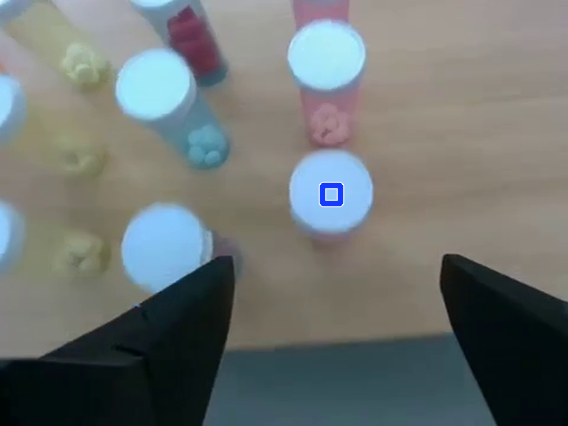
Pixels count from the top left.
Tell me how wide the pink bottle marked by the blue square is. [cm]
2.9 cm
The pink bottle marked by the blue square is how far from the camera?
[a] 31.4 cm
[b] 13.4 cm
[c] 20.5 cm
b
